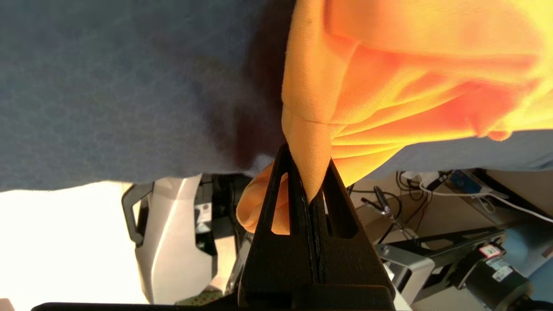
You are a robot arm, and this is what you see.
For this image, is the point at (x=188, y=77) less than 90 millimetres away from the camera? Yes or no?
no
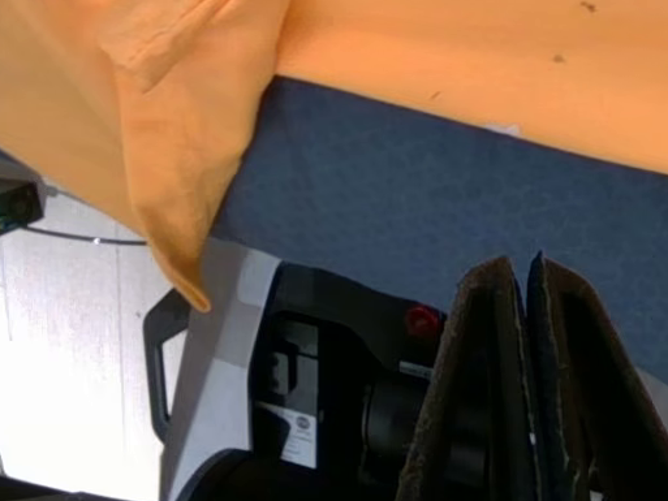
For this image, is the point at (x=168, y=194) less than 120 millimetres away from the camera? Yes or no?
no
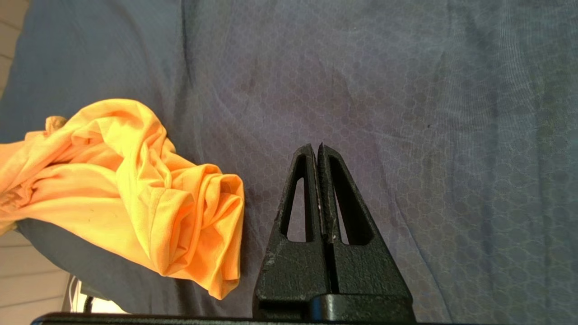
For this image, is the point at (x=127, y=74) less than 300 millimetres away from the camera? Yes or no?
no
